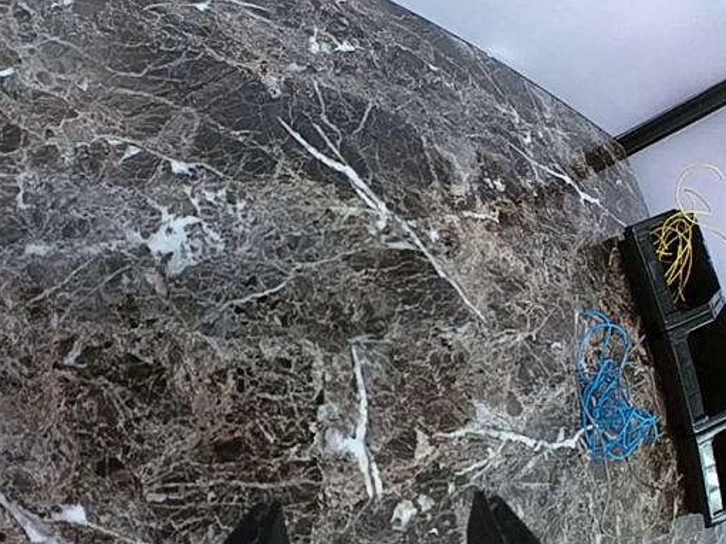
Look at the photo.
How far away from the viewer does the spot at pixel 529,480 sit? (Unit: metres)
0.273 metres
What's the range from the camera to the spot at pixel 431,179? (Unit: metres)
0.312 metres
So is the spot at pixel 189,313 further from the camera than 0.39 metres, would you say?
No
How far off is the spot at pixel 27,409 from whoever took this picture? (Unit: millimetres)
131 millimetres
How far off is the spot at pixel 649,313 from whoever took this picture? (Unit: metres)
0.468 metres
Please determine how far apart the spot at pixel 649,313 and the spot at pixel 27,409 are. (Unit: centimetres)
54.1 centimetres
